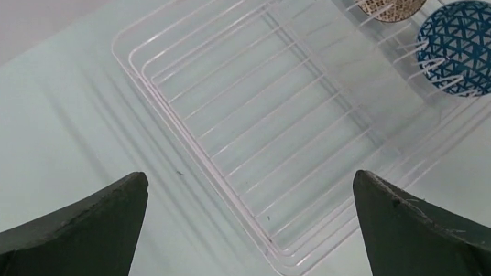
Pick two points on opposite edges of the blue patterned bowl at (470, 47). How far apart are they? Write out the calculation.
True size: about 10.9 cm
Edge pixels: (470, 0), (470, 95)
Apparent size = 95 - 0 = 95 px
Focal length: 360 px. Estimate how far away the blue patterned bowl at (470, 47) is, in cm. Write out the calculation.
Distance = focal length * true size / apparent size = 360 * 10.9 / 95 = 41.3 cm
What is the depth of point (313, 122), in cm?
45.7
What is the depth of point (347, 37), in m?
0.490
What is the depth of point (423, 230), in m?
0.084
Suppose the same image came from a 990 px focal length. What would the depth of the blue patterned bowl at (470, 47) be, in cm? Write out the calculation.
Distance = focal length * true size / apparent size = 990 * 10.9 / 95 = 113.6 cm
